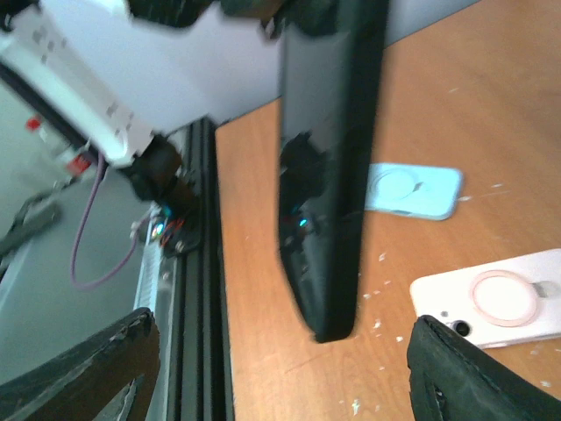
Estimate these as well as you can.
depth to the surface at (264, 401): 35.0 cm
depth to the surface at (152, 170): 49.2 cm
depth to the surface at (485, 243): 36.1 cm
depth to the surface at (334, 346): 35.7 cm
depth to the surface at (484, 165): 42.2 cm
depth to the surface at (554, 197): 36.2 cm
